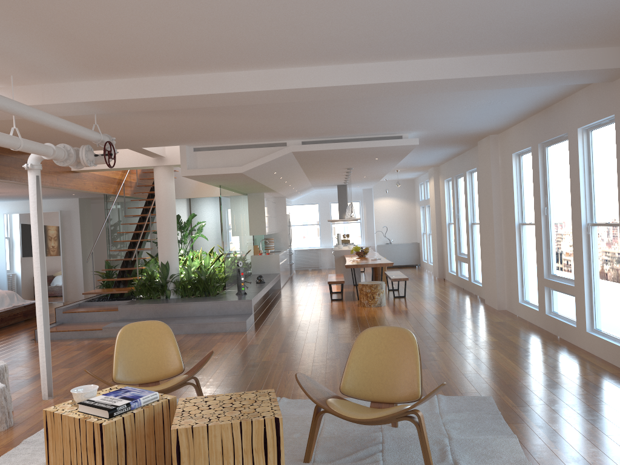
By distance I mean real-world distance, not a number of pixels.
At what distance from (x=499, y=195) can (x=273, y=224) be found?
7.00m

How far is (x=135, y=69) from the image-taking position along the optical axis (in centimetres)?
432

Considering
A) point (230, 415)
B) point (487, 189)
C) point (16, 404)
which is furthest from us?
point (487, 189)

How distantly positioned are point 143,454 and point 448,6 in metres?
3.20

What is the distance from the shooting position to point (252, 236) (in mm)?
13026

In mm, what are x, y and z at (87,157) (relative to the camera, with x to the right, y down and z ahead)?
(-2143, -720, 5172)

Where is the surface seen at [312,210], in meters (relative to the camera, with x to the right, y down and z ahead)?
(0.07, -0.73, 17.73)

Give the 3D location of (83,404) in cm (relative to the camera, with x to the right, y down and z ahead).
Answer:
(-123, 94, 292)

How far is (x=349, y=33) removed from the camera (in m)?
3.75

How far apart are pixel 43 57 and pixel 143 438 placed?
9.19ft

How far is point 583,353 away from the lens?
556 centimetres

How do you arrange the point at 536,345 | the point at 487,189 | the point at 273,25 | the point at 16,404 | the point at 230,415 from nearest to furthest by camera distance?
the point at 230,415
the point at 273,25
the point at 16,404
the point at 536,345
the point at 487,189

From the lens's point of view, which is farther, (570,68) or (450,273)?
(450,273)

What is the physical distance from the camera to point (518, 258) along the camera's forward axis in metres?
7.67

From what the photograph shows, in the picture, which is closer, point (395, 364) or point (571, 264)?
point (395, 364)

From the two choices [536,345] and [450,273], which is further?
[450,273]

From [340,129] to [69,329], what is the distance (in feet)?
15.9

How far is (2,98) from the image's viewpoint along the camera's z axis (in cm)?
364

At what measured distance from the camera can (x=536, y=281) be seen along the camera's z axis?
719 cm

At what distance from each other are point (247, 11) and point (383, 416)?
2.53m

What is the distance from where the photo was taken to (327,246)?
17594 millimetres

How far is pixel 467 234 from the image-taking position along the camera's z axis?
10.5 metres

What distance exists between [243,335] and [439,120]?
3.86 metres
